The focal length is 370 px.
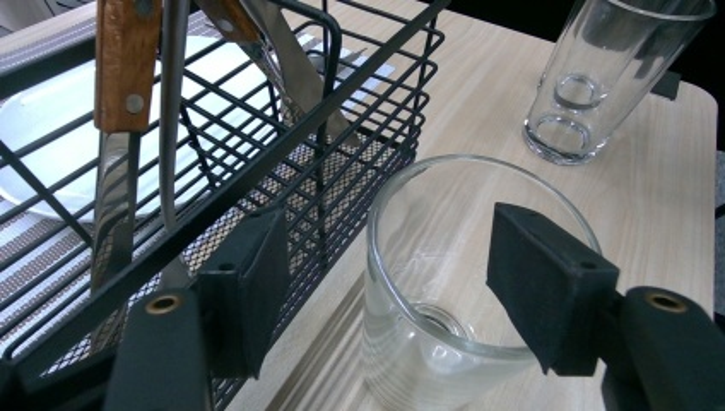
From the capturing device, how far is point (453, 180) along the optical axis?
0.415 ft

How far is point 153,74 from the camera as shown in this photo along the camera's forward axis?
0.110m

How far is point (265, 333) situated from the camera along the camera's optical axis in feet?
0.259

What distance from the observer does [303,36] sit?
0.370m

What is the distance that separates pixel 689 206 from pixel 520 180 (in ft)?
0.727

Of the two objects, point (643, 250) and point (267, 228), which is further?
point (643, 250)

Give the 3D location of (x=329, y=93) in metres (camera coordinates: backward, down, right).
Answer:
(-0.107, -0.033, -0.009)

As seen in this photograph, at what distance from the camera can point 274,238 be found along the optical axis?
0.084m

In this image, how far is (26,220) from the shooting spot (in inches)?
8.92

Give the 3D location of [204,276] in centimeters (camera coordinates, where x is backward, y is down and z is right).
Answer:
(-6.5, 1.2, -2.8)

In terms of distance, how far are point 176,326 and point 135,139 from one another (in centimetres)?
8.5

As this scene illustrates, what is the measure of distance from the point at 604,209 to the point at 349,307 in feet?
0.610

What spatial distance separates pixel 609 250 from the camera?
0.231 metres

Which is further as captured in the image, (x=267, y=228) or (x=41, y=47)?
(x=41, y=47)

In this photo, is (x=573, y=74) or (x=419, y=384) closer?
(x=419, y=384)

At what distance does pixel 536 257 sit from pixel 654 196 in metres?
0.251

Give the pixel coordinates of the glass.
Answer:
(465, 283)

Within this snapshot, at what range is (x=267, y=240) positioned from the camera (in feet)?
0.259
